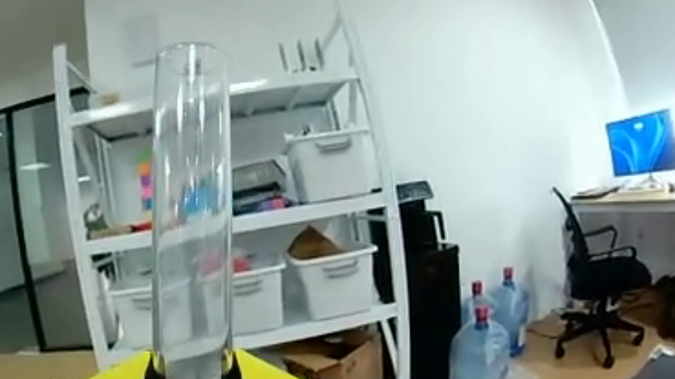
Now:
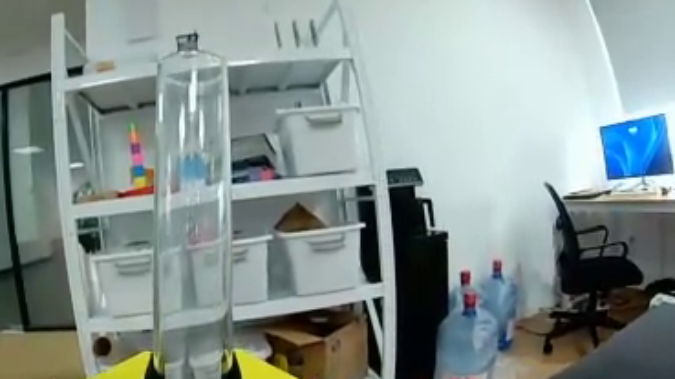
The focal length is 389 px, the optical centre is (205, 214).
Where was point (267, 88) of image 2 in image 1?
[274, 109]
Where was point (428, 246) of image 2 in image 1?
[440, 260]
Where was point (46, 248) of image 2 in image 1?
[58, 265]
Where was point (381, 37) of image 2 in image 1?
[385, 49]
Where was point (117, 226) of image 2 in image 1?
[132, 256]
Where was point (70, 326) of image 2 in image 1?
[86, 346]
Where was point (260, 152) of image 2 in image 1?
[270, 179]
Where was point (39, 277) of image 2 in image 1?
[53, 296]
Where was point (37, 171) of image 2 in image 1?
[45, 189]
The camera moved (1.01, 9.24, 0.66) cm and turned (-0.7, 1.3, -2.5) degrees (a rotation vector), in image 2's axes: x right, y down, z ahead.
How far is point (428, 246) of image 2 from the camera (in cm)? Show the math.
In image 1: (440, 260)
Lens distortion: too large to triangulate
Depth by eye ≈ 144.2 cm
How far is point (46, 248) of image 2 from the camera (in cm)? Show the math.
In image 1: (58, 265)
Lens distortion: too large to triangulate
Depth by eye ≈ 312.9 cm
